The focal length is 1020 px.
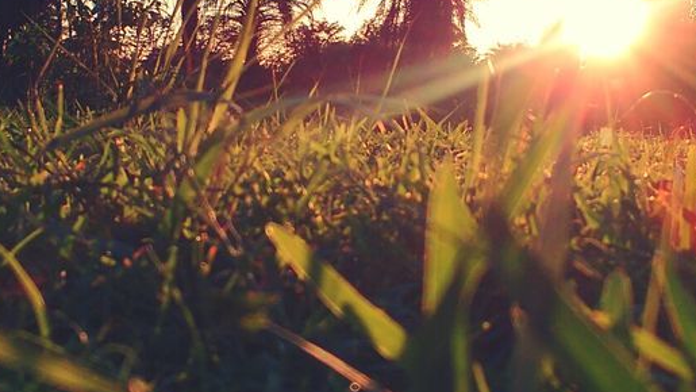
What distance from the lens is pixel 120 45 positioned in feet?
10.0

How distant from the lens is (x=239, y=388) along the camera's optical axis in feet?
3.58

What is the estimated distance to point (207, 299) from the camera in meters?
1.20

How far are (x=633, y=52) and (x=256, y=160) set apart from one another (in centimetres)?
79

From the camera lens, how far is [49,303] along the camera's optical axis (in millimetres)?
1251

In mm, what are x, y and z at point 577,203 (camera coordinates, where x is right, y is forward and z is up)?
(410, 1847, -13)

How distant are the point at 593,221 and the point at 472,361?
1.94 ft

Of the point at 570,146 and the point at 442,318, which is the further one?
the point at 570,146

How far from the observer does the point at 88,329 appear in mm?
1243

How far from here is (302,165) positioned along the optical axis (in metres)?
2.00

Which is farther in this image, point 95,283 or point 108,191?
point 108,191

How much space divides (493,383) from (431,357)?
613mm

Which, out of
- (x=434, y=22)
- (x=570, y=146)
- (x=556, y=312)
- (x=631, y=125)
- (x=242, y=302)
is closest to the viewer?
(x=556, y=312)

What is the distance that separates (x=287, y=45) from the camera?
289 cm

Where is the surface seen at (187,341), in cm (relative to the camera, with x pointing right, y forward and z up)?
(-19, 122, -17)

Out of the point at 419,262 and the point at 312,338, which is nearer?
the point at 312,338

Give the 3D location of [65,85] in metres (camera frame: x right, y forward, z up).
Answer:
(-1.56, 5.57, 0.61)

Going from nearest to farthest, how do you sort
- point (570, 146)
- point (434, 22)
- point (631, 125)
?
1. point (570, 146)
2. point (631, 125)
3. point (434, 22)

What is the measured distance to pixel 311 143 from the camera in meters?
2.20

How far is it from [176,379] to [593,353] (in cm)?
63

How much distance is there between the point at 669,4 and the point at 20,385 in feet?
69.4

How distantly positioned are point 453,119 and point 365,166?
2.24 metres

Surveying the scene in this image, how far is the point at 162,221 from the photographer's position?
147 centimetres
